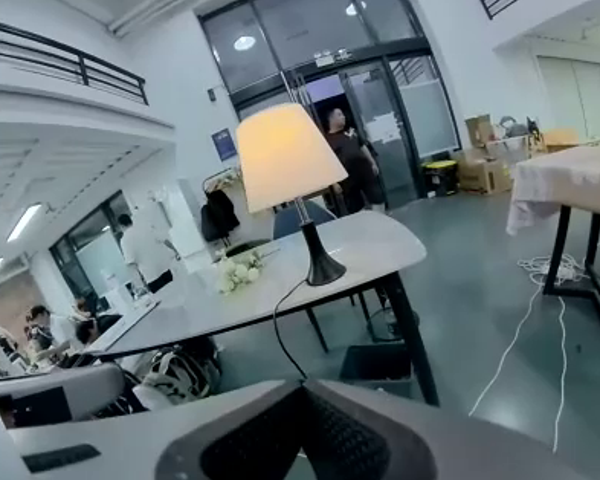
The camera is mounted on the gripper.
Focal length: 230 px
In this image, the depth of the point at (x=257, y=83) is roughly 3.40 m.
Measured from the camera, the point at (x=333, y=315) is 1.58 m away.
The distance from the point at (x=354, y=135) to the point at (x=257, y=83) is 2.01 m.
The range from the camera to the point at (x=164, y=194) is 3.37 m.
